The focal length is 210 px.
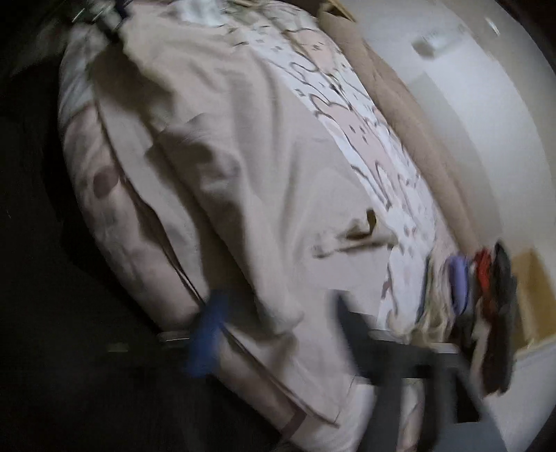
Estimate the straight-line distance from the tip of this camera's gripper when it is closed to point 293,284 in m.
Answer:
0.031

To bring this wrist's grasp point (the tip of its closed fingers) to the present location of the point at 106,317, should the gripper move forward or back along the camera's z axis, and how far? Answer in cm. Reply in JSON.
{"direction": "back", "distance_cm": 3.8}

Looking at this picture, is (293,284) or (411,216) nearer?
(293,284)

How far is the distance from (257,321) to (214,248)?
0.177ft

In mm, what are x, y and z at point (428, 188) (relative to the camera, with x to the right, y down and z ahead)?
(731, -241, 847)

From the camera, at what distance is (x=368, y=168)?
0.406 m

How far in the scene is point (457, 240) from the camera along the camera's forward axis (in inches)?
33.63

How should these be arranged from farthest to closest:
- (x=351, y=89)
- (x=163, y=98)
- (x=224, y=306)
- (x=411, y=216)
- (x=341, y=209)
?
(x=351, y=89) → (x=411, y=216) → (x=341, y=209) → (x=163, y=98) → (x=224, y=306)

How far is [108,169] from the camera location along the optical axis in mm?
110

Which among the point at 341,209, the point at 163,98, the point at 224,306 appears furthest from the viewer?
the point at 341,209

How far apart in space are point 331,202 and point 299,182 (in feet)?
0.169

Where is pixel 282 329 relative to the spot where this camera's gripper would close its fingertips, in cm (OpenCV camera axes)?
(0.0, 2.1, -0.4)

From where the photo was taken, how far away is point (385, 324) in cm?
23.0

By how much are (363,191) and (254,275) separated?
0.272 meters

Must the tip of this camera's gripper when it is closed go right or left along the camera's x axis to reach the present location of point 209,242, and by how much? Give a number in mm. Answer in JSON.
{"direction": "left", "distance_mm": 46}

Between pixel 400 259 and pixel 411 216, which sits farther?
pixel 411 216

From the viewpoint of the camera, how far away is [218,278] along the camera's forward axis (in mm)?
127

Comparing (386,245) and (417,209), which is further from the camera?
(417,209)

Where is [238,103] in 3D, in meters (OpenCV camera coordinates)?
(-0.048, -0.155, 0.208)

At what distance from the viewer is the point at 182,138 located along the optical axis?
0.126 m

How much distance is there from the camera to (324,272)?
190 mm

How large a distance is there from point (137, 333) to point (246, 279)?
0.081m

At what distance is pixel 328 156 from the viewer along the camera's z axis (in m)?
0.294

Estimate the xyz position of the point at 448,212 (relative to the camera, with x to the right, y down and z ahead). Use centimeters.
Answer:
(85.7, -12.7, 83.5)

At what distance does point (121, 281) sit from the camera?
10.7 centimetres

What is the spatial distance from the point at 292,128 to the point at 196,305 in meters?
0.245

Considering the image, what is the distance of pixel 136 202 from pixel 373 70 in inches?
47.13
